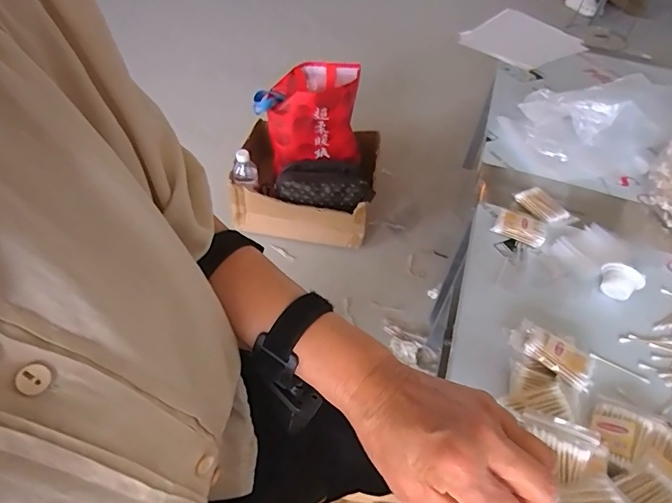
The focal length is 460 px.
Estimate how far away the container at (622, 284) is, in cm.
63.2
